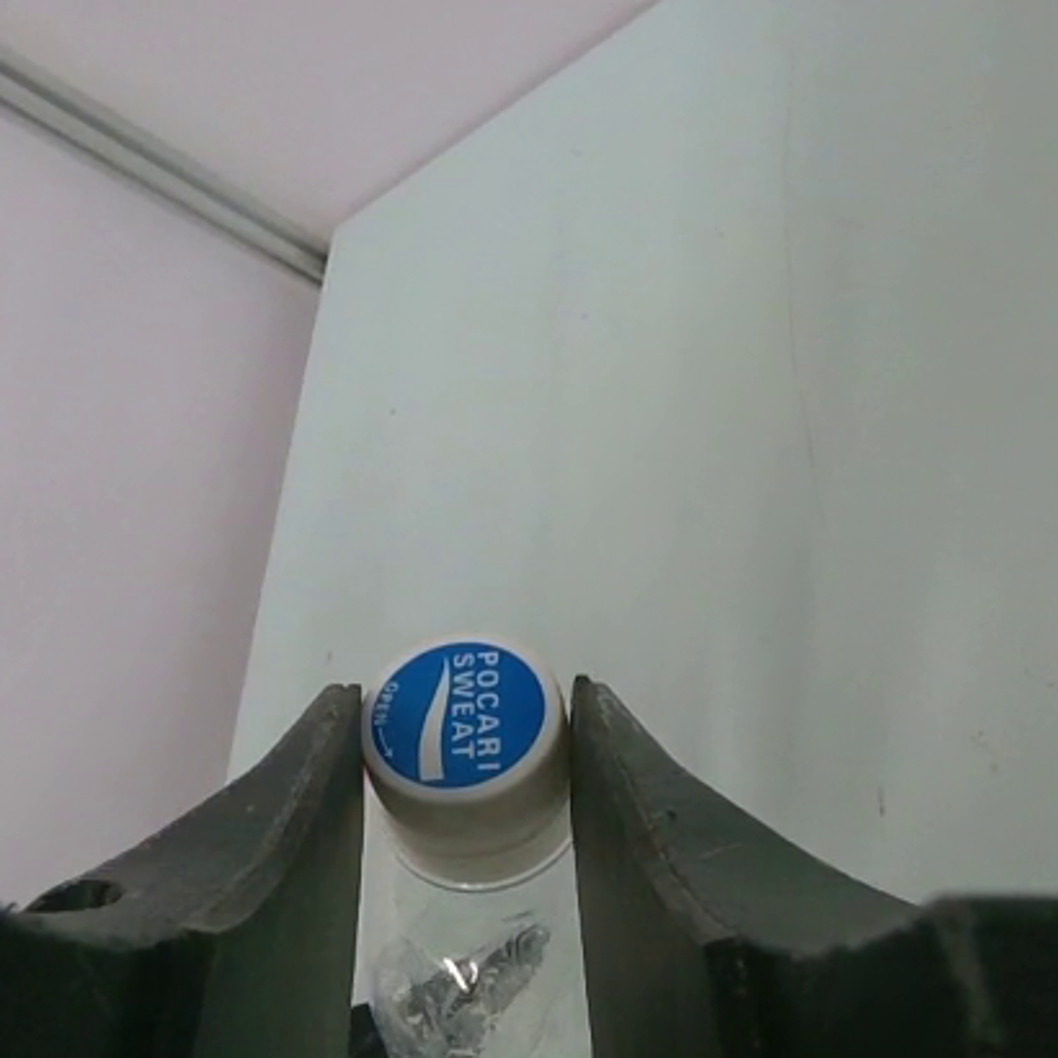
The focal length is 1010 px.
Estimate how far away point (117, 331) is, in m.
0.752
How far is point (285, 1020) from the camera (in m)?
0.084
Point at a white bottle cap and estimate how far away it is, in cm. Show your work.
Location: (463, 718)
Edges: (461, 636), (468, 886)
Span in the image = √((468 − 461)² + (886 − 636)²) = 250 px
Real span ≈ 3.5 cm
Distance = focal length × real span ÷ span in the image = 1010 × 3.5 ÷ 250 = 14.1 cm
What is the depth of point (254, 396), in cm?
82.5
